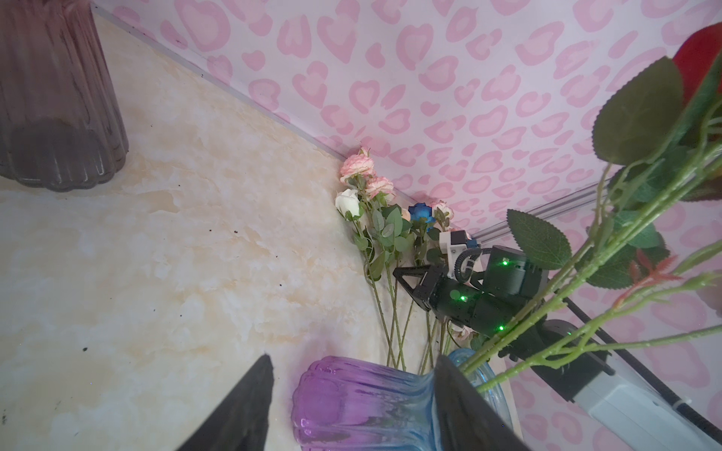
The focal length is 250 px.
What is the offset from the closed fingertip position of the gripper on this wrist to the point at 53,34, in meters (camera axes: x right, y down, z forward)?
(-0.185, -0.163, 0.063)

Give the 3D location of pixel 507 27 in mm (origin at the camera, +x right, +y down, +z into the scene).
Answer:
(240, -283, 387)

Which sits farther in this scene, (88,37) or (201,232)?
(201,232)

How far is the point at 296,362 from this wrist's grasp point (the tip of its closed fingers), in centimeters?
28.1

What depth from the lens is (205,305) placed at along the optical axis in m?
0.29

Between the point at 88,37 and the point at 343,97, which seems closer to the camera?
the point at 88,37

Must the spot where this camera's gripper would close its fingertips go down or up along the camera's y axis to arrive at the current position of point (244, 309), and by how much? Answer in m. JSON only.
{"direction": "down", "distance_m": 0.049}

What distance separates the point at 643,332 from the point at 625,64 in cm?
52.8

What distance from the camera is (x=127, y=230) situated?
0.27 metres

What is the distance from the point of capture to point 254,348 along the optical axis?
0.31 meters

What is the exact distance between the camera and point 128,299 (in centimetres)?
25.4

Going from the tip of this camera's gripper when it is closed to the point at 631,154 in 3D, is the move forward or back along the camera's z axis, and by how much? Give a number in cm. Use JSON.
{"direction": "forward", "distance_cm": 5.8}

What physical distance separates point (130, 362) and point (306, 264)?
22.1cm

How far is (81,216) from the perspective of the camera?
10.01 inches

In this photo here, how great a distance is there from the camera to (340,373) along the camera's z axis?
0.28 meters

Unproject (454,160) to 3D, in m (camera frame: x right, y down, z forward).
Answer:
(0.247, -0.147, 0.609)

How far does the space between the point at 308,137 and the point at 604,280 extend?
0.48m

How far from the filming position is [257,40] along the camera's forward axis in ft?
1.30

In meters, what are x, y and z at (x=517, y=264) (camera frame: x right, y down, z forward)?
(0.225, 0.049, 0.340)

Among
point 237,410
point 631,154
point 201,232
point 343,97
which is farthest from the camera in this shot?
point 343,97

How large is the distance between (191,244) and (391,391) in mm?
272

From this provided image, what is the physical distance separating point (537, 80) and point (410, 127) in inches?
9.12

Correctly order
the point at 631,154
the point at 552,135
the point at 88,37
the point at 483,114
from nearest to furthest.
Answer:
the point at 631,154 < the point at 88,37 < the point at 483,114 < the point at 552,135

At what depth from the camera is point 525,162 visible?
2.007 ft

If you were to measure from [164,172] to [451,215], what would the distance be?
1.944 ft

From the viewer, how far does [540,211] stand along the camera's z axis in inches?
29.77

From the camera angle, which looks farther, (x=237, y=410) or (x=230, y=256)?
(x=230, y=256)
